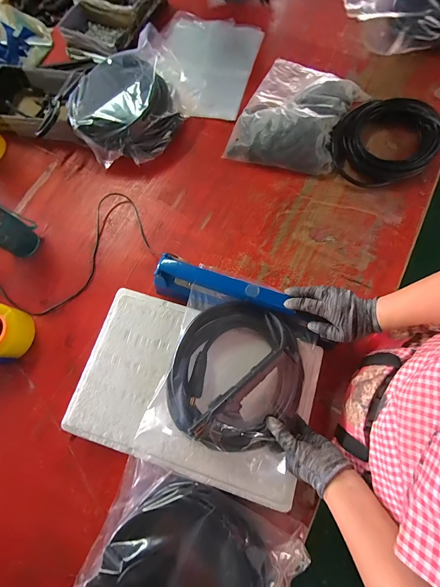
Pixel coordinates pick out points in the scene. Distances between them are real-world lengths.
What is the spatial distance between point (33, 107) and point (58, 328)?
659mm

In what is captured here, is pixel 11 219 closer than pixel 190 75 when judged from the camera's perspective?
Yes

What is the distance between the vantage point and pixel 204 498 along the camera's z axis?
443mm

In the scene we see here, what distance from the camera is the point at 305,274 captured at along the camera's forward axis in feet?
2.045

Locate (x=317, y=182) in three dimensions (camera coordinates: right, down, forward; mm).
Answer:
(243, -275, 697)

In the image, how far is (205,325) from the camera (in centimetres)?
50.3

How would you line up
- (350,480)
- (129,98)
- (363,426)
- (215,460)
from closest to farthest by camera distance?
(350,480)
(363,426)
(215,460)
(129,98)

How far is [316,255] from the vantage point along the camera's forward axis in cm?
64.2

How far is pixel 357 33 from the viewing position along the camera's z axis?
2.562 feet

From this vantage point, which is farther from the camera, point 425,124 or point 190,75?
point 190,75

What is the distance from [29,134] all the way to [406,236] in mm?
971

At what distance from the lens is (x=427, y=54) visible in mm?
749

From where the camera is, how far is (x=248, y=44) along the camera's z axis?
809 mm

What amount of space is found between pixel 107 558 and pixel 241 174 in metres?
0.792

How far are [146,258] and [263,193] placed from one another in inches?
12.95

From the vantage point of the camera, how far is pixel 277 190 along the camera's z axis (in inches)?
27.40

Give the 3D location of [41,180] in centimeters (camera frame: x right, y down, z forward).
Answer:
(-45.7, -29.1, 72.5)

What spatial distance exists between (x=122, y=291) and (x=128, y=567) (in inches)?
17.43

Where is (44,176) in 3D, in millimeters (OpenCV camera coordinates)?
(-453, -301, 730)

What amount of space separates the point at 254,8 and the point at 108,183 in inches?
25.85

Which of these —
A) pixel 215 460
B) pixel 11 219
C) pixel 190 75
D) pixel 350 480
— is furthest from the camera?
pixel 190 75

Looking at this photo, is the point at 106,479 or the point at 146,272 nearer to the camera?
the point at 106,479

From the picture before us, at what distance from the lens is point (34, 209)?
698 millimetres
